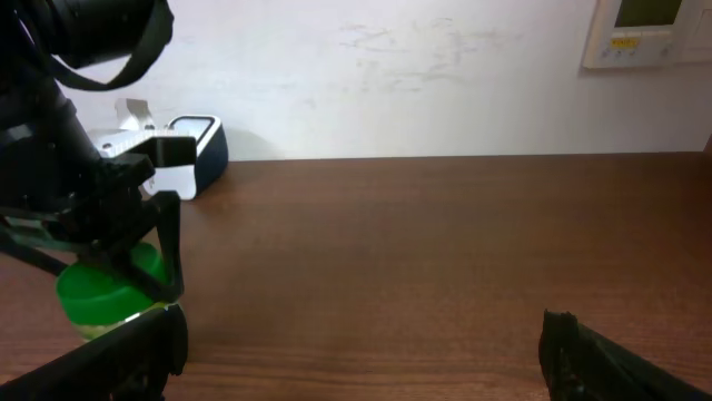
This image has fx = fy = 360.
Which way is the green container at [102, 301] from the gripper, left or right?

Left

how far till the fingertips are even with the green container at [102, 301]
Measure in centimeters.

11.0 centimeters

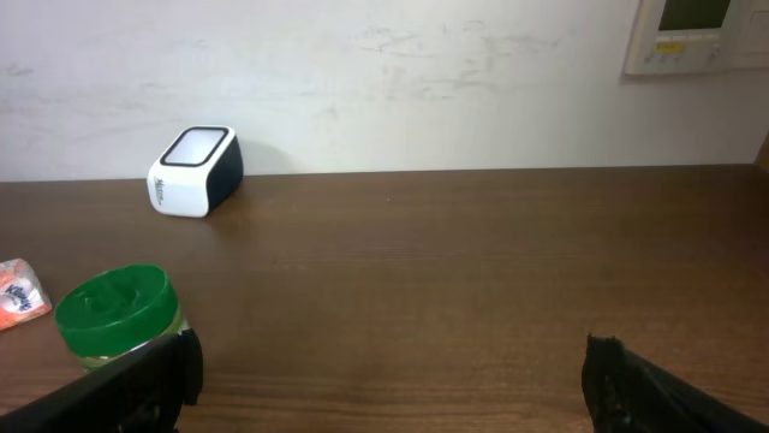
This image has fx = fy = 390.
Which way is the green container at [121, 310] from the gripper, left or right?

Left

how far till the fingertips are even with the green container at [121, 310]
Measure in centimeters.

12.2 centimeters

